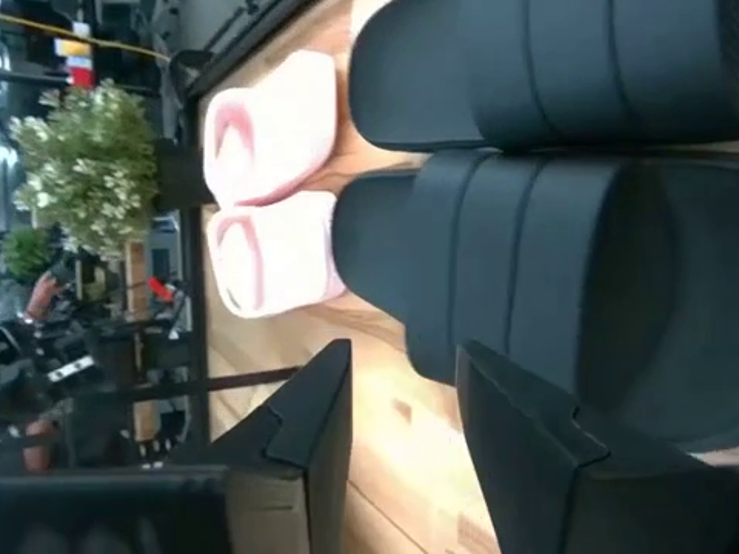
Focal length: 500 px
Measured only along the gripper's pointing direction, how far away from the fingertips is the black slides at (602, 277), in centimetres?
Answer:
roughly 4.1 centimetres
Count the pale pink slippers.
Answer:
Two pale pink slippers.
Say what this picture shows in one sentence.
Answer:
Two pairs of slip-on footwear, one black and one pale pink, sit on a wooden surface in front of a robot gripper's dark jaws.
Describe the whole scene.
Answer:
A pair of large black slides and a smaller pair of pale pink slippers lie on a light wooden surface with a dark edge. The two black jaws of a gripper reach in from the bottom of the picture. Beyond the surface is a cluttered, blurry background with a leafy plant bearing whitish flowers and various equipment.
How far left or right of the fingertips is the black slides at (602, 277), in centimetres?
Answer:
right 5.8 centimetres
